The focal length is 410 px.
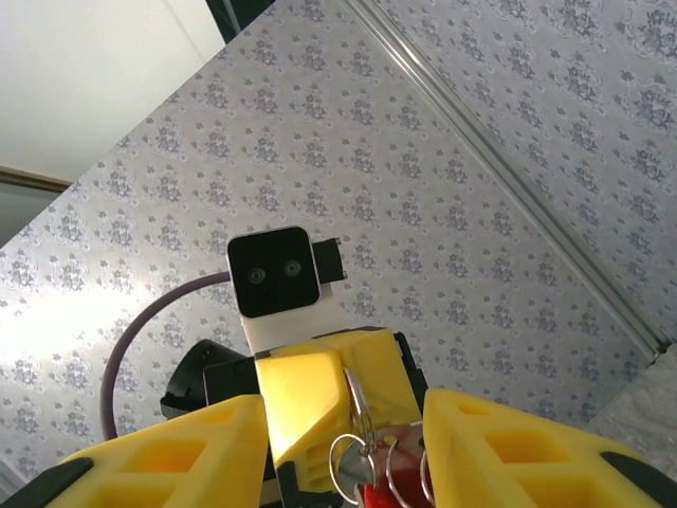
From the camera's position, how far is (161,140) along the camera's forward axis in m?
0.73

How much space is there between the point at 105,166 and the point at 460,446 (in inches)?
31.81

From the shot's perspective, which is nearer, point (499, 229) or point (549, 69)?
point (549, 69)

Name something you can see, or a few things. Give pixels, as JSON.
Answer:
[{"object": "small red keys", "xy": [383, 494]}, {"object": "thin grey keyring", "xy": [360, 397]}]

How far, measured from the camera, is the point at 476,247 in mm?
768

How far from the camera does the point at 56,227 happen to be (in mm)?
720

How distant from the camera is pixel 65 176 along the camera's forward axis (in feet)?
8.76

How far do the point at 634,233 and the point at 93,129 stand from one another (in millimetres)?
2792

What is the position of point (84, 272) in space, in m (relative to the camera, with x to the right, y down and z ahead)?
(-0.453, 0.032, 0.725)

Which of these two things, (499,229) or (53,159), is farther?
(53,159)

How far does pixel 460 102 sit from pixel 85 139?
2540 mm

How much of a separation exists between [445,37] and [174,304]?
0.63 m

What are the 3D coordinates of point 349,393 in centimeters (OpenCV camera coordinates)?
(0.3, 3.9, 11.6)

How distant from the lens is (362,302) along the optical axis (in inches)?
29.84

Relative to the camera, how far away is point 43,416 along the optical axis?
0.73 meters

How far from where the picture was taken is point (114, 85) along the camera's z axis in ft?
7.50

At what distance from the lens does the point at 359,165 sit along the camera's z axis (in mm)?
753

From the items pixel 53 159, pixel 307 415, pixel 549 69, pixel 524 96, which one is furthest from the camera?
pixel 53 159
